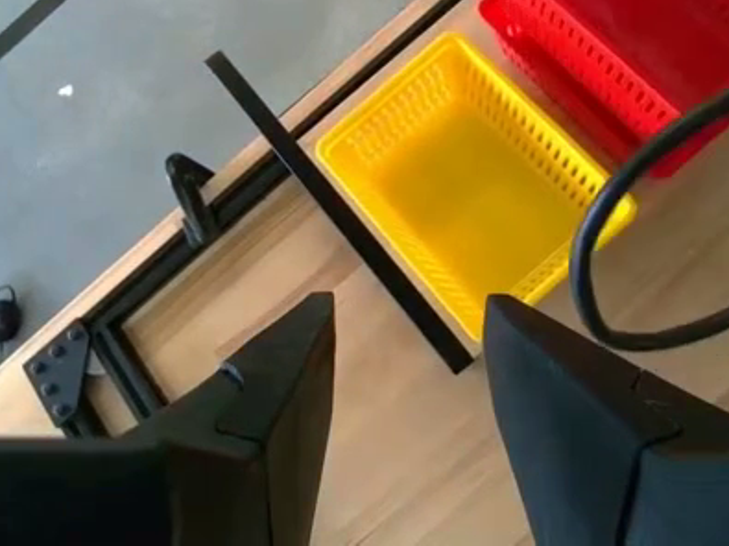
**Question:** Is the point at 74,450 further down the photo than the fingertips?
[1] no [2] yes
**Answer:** 2

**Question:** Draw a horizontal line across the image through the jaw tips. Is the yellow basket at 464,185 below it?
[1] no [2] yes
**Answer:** 1

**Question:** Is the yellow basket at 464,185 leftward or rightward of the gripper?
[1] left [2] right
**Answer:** 2

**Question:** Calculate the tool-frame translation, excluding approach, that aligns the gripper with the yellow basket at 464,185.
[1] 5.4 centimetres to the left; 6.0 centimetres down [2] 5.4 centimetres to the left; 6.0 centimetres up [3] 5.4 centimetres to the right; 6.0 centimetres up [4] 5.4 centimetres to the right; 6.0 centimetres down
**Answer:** 4

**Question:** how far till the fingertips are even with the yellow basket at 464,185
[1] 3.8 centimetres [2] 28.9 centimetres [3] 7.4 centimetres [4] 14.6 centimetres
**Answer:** 2

